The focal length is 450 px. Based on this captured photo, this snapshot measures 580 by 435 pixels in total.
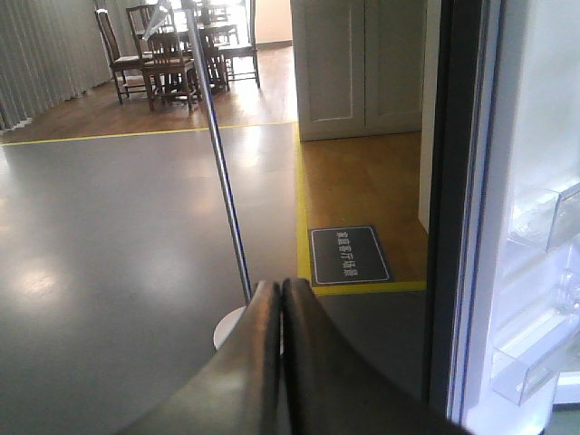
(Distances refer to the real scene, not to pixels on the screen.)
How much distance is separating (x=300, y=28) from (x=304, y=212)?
138.7 centimetres

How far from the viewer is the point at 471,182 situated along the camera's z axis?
1.853 ft

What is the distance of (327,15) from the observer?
9.534 feet

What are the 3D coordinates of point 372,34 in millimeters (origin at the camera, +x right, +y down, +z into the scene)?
(600, -1072, 2942)

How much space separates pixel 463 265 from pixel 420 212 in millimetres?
1468

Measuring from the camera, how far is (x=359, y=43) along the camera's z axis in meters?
2.97

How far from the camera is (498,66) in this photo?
0.50 meters

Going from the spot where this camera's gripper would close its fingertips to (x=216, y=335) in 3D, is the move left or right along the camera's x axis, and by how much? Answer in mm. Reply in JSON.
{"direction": "left", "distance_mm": 212}

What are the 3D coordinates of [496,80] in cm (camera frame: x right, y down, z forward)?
(24.3, -13.3, 50.7)

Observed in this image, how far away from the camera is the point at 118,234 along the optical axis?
7.402 feet

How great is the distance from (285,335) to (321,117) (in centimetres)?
317.2

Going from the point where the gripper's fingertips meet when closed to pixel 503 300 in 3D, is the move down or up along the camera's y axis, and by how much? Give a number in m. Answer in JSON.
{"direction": "down", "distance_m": 0.119}

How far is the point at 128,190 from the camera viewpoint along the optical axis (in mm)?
2758

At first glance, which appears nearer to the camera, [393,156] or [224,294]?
[224,294]

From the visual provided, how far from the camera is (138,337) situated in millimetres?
1549

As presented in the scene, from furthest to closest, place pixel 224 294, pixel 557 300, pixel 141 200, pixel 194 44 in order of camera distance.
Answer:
pixel 141 200 > pixel 224 294 > pixel 194 44 > pixel 557 300

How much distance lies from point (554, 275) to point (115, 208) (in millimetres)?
2262

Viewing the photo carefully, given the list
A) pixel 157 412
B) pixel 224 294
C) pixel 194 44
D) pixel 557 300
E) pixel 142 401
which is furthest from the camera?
pixel 224 294

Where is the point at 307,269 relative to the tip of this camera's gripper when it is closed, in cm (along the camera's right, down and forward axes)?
(10.8, 26.0, 167.3)

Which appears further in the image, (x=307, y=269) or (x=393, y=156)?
(x=393, y=156)

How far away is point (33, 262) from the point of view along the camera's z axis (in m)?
2.10

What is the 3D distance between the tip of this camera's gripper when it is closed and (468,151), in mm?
499

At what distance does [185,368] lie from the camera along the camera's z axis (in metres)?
1.40

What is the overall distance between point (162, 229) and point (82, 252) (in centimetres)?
38.3

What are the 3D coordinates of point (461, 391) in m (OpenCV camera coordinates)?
(0.278, 0.299, 0.691)

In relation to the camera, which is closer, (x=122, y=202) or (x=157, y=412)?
(x=157, y=412)

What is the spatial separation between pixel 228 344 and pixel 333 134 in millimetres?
3219
